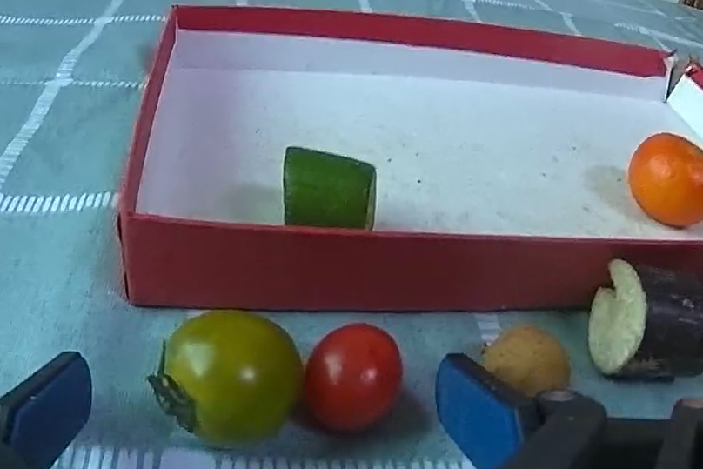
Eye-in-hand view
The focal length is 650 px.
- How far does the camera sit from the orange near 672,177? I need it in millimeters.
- I'd say 238 millimeters.
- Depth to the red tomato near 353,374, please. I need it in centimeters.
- Estimated at 15.5 centimeters.
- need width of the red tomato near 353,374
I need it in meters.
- The red tomato near 353,374: about 0.025 meters.
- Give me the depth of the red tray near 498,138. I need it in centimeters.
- It's 29.9 centimeters away.
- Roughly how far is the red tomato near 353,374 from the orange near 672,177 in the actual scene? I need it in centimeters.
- Best guess: 18.1 centimeters.
